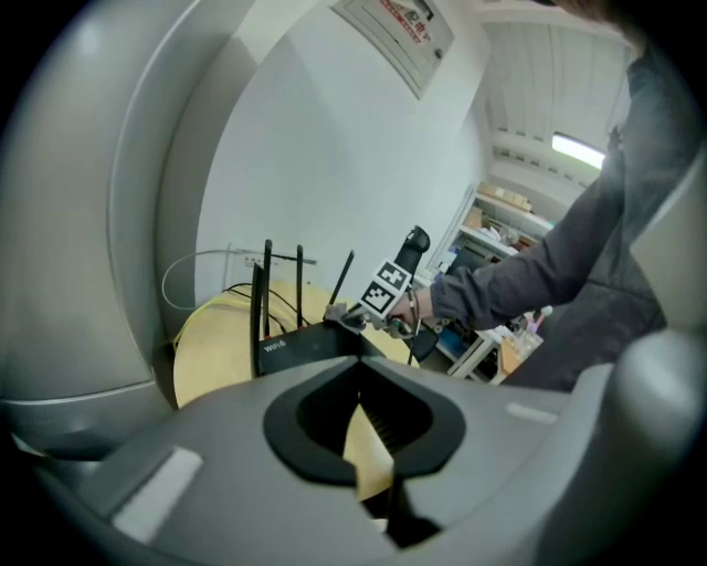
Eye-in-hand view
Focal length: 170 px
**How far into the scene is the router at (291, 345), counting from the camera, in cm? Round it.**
29 centimeters

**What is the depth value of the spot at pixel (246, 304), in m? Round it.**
0.37 meters

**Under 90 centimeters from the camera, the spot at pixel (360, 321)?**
yes

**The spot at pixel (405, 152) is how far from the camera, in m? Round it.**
0.60 meters

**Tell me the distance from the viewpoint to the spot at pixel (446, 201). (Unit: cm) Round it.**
120 centimeters

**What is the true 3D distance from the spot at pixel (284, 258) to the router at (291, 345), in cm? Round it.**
33 centimeters

